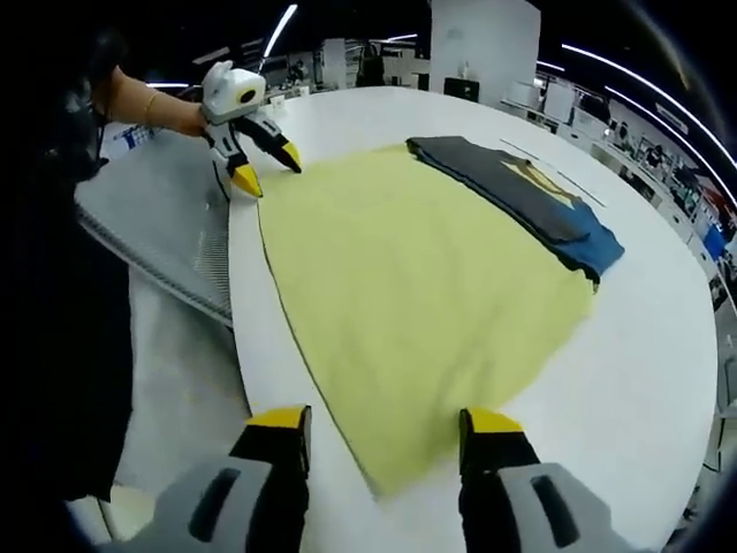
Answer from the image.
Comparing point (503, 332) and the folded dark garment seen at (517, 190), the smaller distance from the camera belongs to point (503, 332).
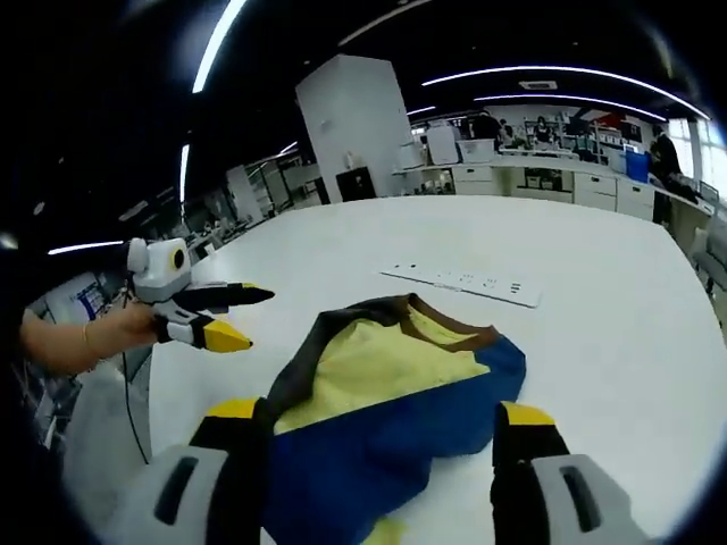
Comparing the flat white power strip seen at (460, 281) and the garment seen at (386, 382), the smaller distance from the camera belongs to the garment.
